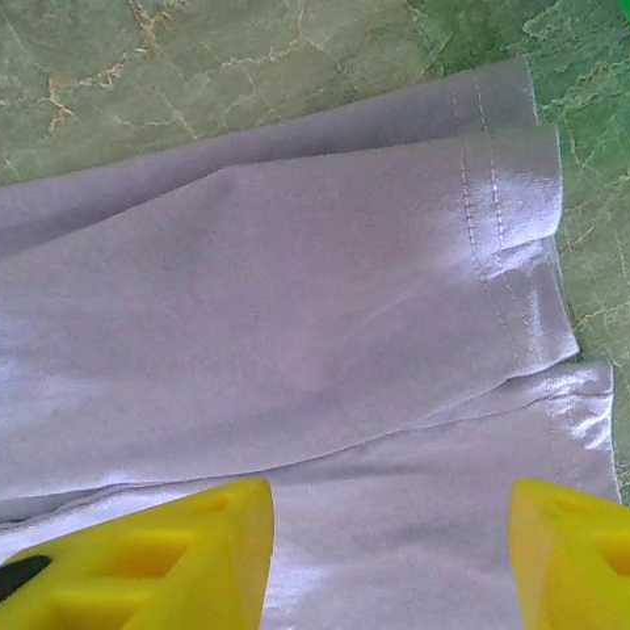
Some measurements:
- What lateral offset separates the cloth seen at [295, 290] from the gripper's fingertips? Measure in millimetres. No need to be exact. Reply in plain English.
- 30 mm left to line up with the cloth seen at [295, 290].
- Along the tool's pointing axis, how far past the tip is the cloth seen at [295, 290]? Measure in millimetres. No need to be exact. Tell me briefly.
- Roughly 77 mm.
